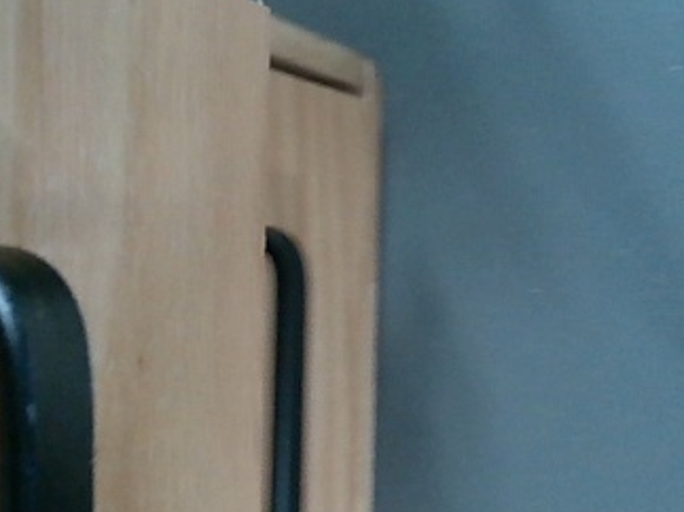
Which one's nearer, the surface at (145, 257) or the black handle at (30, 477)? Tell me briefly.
It looks like the black handle at (30, 477) is nearer.
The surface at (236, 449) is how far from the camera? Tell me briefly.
229 mm, roughly.
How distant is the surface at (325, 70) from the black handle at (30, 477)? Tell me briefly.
It's about 260 mm.
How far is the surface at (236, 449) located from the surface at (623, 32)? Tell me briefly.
Straight line: 235 mm.
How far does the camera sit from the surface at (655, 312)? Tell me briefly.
334 mm from the camera.
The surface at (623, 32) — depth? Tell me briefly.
About 339 mm from the camera.
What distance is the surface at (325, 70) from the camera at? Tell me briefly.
That's 351 mm.
